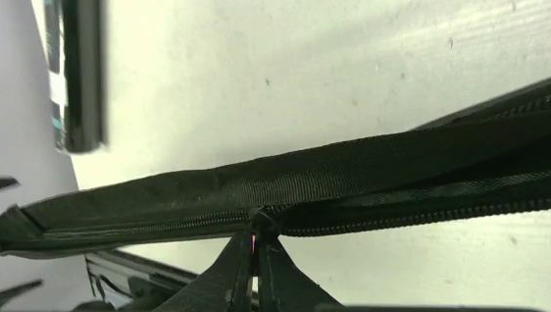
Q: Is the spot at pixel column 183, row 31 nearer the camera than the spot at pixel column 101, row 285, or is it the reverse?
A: The spot at pixel column 183, row 31.
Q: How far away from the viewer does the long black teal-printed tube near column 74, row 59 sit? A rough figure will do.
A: 56cm.
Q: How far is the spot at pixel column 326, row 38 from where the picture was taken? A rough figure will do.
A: 34cm.
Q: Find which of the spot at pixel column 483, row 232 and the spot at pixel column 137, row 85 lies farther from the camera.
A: The spot at pixel column 137, row 85.
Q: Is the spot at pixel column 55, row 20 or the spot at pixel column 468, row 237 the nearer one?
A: The spot at pixel column 468, row 237.
